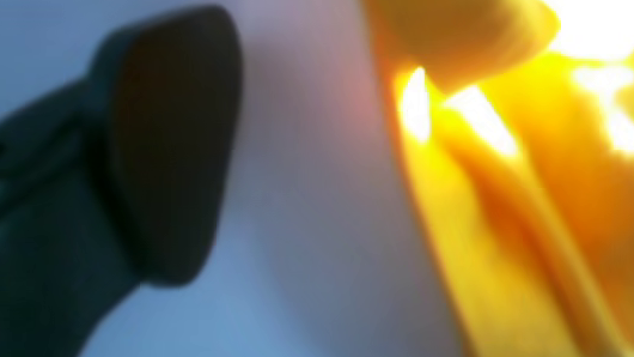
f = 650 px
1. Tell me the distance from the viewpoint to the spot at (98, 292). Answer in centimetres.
approx. 8.8 centimetres
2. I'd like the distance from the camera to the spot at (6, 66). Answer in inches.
approx. 4.6 inches
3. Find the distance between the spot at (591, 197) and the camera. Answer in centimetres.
approx. 11.2 centimetres
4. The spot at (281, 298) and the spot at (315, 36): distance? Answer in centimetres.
approx. 5.0 centimetres
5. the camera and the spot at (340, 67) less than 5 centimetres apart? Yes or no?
no
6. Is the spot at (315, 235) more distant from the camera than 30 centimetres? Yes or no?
no
